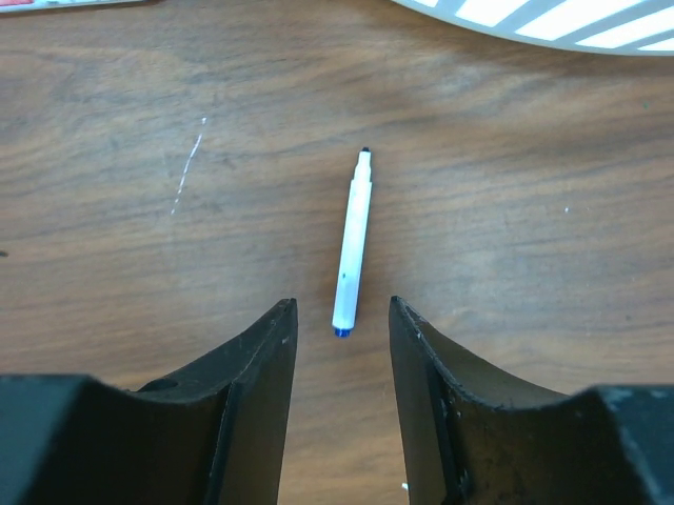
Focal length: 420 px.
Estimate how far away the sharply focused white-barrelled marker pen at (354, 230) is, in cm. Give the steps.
True size ~ 8.5 cm
Endpoints: (341, 337), (366, 147)
Size in pixels = sqrt((366 - 341)**2 + (337 - 147)**2) = 192 px
Distance = focal length * true size / size in pixels = 420 * 8.5 / 192 = 18.6 cm
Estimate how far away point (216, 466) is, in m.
0.062
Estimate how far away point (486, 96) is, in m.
0.175
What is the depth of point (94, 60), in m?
0.174
